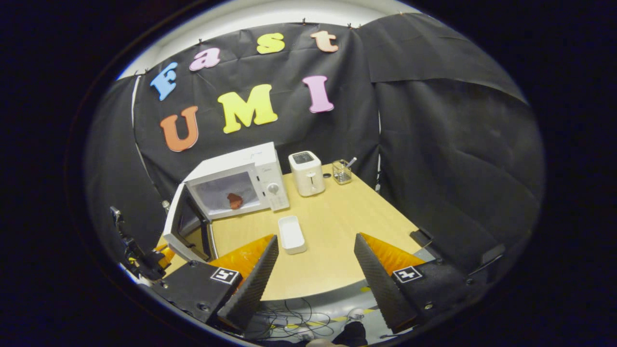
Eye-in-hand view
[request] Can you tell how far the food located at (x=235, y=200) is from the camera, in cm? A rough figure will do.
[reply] 65cm.
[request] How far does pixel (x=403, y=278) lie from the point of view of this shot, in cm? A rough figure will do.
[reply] 5cm.
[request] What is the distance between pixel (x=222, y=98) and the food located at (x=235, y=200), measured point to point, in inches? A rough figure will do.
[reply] 29in.
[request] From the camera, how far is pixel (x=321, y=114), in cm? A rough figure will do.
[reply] 93cm.
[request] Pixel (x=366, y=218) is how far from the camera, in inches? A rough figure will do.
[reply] 20in.
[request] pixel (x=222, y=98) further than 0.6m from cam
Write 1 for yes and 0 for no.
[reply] 1
